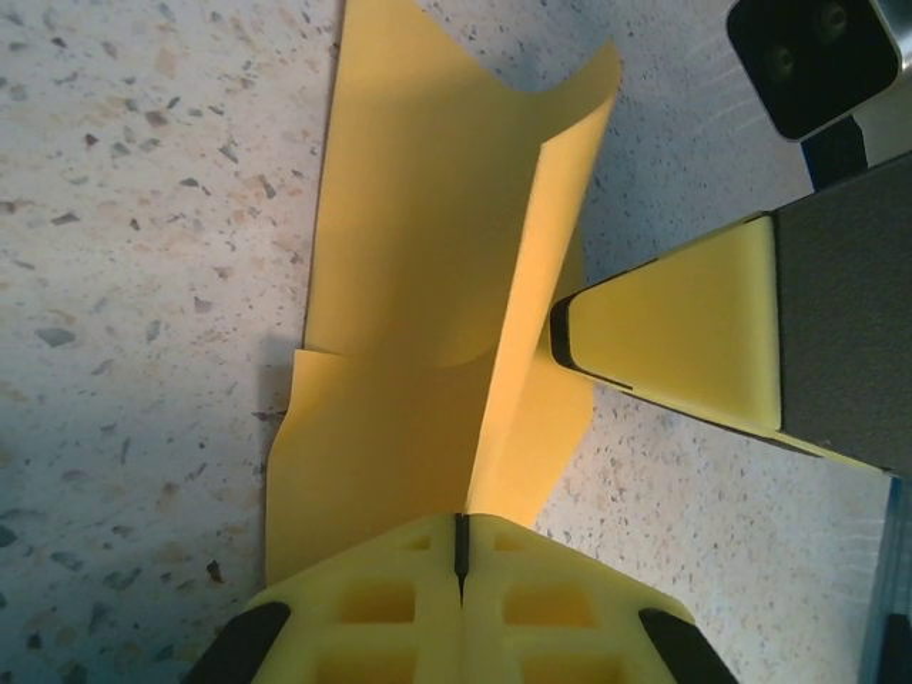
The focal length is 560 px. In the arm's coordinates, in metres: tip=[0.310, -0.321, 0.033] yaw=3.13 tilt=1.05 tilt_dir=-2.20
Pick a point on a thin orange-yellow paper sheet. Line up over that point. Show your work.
Thin orange-yellow paper sheet: at (435, 405)
Where the gripper would land: (381, 541)
Offset right in the picture: about 0.009 m
Offset up in the picture: about 0.027 m
Picture right, in the arm's axes = (cos(yaw), sin(yaw)) = (cos(3.13), sin(3.13)) = (-1.000, 0.012)
Picture up, in the arm's axes = (-sin(yaw), cos(yaw)) = (-0.012, -1.000)
Move = offset right * picture right + offset up * picture up = 0.009 * (-1.000, 0.012) + 0.027 * (-0.012, -1.000) = (-0.009, -0.027) m
Goal = tip + move = (0.310, -0.321) + (-0.009, -0.027) = (0.301, -0.348) m
Length of the move = sqrt((-0.009)^2 + (-0.027)^2) = 0.028 m
Lined up before the move (within 0.02 m)? 0.028 >= 0.02, so no
